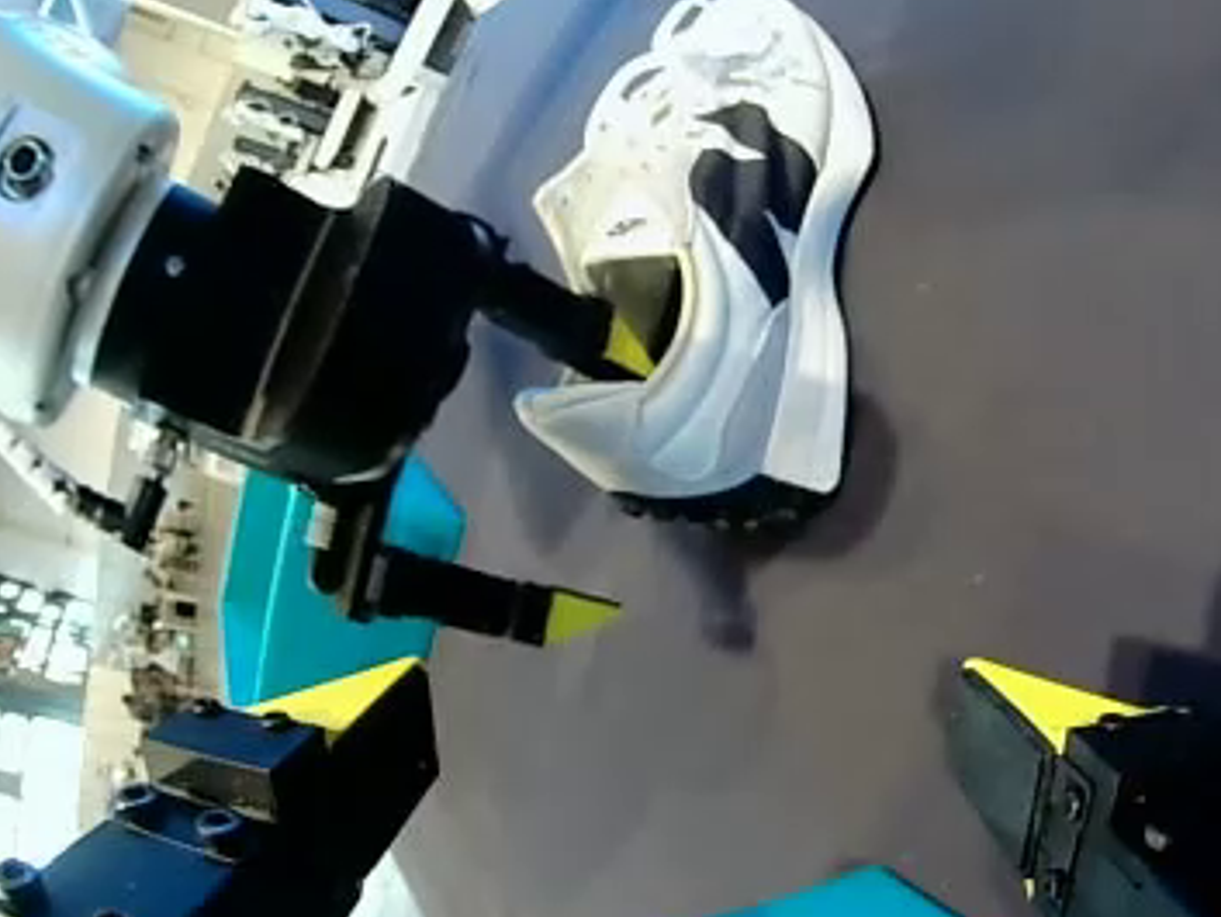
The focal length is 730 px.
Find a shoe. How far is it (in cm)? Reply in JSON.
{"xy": [707, 192], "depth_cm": 28.3}
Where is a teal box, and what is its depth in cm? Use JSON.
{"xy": [281, 638], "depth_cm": 46.6}
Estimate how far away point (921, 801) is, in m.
0.22
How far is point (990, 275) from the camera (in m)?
0.26
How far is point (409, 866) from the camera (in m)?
0.50
